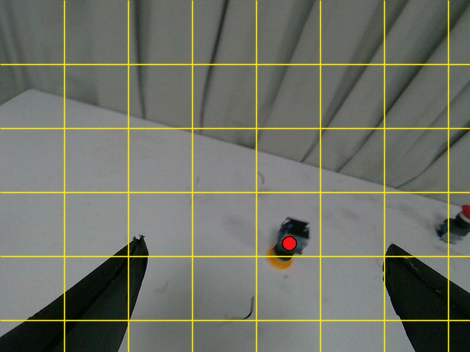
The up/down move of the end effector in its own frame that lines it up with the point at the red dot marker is 8 in down.
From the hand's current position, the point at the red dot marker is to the right.
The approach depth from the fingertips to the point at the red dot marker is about 9 in.
